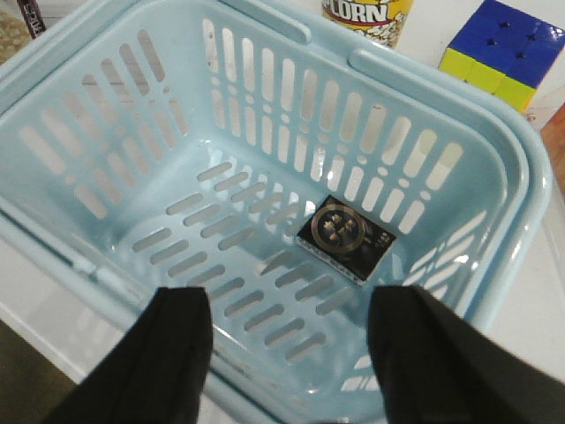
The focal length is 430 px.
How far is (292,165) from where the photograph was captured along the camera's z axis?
422 millimetres

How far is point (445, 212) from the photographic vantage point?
1.074 feet

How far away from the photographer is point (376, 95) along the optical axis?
29.5cm

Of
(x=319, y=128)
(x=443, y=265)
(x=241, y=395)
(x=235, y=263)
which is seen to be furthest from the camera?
(x=235, y=263)

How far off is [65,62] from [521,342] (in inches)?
16.58

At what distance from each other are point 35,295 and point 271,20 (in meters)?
0.317

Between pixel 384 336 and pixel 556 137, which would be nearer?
pixel 384 336

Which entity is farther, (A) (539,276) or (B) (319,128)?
(A) (539,276)

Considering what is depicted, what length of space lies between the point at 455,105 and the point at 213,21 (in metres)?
0.190

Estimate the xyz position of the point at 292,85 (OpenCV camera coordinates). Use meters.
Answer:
(0.010, -0.091, 0.339)

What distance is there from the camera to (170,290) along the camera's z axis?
111 mm

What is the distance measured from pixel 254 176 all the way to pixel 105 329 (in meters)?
0.198

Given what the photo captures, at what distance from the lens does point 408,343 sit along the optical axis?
3.58 inches

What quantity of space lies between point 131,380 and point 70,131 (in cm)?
28.7

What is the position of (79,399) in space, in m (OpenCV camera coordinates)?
(-0.034, 0.034, 0.075)

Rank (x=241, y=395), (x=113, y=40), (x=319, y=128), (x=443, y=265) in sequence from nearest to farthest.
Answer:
1. (x=241, y=395)
2. (x=443, y=265)
3. (x=113, y=40)
4. (x=319, y=128)

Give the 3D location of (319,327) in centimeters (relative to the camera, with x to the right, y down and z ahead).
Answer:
(3.4, 10.8, 37.6)

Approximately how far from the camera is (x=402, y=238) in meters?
0.392

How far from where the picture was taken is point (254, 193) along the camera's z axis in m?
0.436

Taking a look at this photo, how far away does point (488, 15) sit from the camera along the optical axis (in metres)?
0.430

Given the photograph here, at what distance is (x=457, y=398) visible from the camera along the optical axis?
0.250 ft

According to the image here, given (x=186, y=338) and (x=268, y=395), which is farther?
(x=268, y=395)
